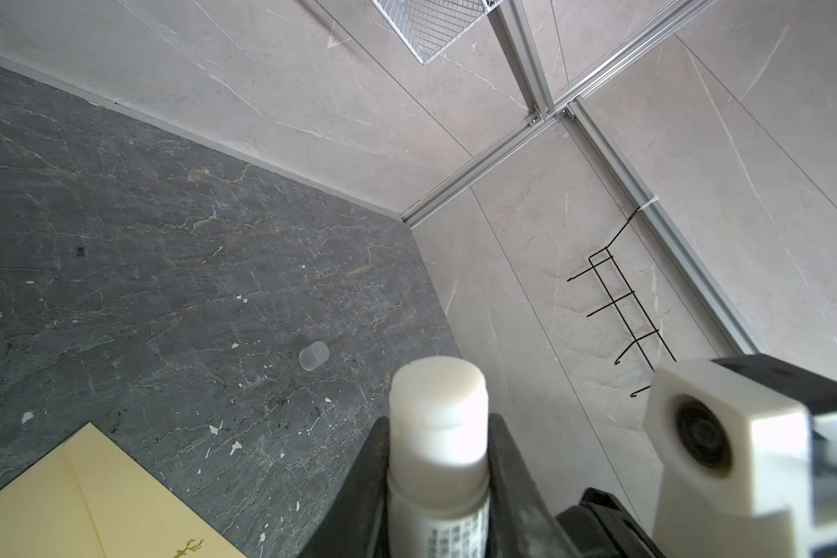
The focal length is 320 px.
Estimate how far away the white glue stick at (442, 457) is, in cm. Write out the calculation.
Actual span ~ 2.1 cm
Endpoints: (389, 457), (486, 457)
Apparent span = 486 - 389 = 97 px
Distance = focal length * actual span / apparent span = 320 * 2.1 / 97 = 6.9 cm
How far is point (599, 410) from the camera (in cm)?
63.7
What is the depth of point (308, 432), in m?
0.35
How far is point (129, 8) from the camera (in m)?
0.31
